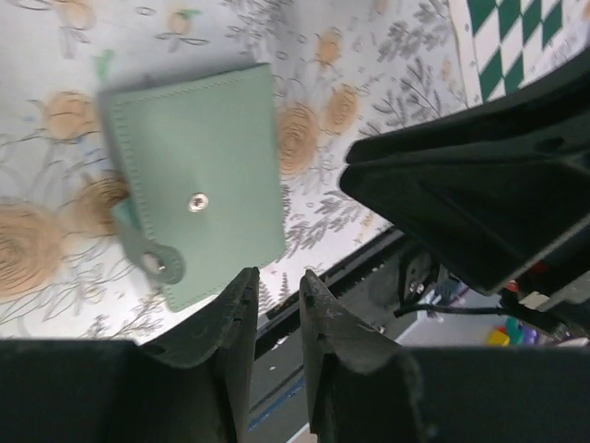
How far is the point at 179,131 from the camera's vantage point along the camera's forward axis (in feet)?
0.524

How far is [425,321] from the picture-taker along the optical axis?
1.542 ft

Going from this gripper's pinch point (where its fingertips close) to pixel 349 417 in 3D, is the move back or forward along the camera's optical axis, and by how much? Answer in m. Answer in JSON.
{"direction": "back", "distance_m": 0.095}

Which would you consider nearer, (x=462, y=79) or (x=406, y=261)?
(x=462, y=79)

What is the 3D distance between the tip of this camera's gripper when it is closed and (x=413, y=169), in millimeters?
67

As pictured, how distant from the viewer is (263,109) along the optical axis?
18.5 cm

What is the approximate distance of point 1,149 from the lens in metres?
0.133

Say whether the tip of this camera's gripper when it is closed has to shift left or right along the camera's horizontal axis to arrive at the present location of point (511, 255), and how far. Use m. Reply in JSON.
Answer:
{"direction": "right", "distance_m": 0.090}

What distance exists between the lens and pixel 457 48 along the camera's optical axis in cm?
30.8

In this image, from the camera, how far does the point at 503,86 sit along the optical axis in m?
0.388

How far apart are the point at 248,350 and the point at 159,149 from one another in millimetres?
93

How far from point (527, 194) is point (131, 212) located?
15.6cm

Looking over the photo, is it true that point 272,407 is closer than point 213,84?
No

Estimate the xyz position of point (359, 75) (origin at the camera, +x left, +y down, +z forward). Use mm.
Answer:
(-39, -89, 244)

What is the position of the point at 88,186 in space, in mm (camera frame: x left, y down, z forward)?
(84, -14, 158)

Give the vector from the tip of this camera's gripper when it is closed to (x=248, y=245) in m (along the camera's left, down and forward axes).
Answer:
(0.018, -0.008, 0.061)

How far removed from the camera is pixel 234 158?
183mm

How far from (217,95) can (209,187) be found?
0.040 meters

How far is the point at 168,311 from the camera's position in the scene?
0.209 metres

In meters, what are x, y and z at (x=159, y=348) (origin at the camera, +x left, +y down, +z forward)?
(0.025, 0.023, 0.072)

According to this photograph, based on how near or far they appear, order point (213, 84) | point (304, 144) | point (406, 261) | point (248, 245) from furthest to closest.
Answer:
point (406, 261) → point (304, 144) → point (248, 245) → point (213, 84)

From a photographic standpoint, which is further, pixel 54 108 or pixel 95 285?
pixel 95 285

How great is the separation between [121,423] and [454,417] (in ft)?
0.090

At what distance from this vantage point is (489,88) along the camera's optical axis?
37.0 centimetres

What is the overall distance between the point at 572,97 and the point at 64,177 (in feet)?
0.643

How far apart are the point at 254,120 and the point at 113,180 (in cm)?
6.8

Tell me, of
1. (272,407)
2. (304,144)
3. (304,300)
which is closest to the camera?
(304,300)
